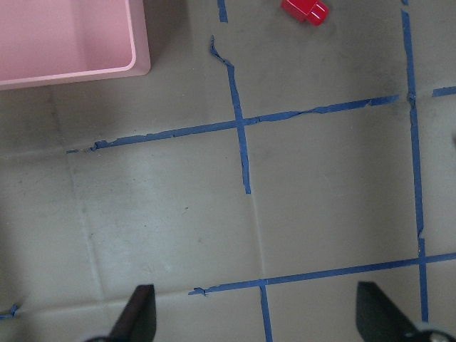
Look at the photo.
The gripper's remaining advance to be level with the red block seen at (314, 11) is 0.273 m.
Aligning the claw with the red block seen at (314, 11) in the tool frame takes 0.093 m right and 0.234 m up.
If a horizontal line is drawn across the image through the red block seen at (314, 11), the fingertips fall below it.
